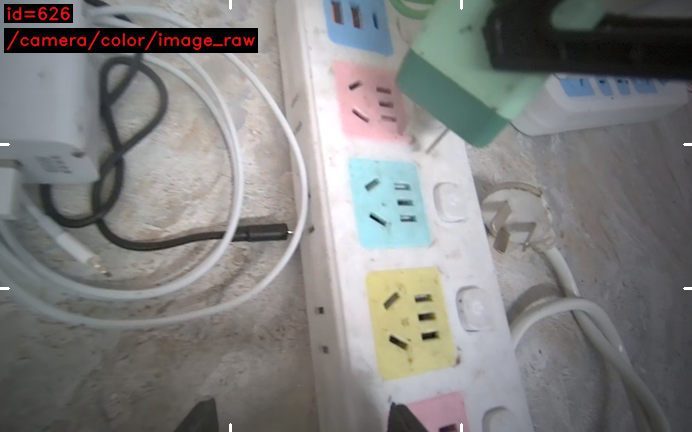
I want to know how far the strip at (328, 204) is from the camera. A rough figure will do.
About 119 mm
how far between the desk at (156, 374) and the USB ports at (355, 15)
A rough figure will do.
About 163 mm
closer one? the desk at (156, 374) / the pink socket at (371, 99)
The desk
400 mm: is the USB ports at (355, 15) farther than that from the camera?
No
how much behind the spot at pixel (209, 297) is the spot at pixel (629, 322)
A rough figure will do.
About 121 mm
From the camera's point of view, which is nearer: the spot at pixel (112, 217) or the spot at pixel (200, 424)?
The spot at pixel (200, 424)
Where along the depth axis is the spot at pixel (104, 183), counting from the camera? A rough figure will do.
About 110 mm
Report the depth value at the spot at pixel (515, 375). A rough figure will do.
About 136 mm
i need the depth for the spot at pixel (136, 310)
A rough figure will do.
About 103 mm
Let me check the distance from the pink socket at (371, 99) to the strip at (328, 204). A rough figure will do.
About 51 mm
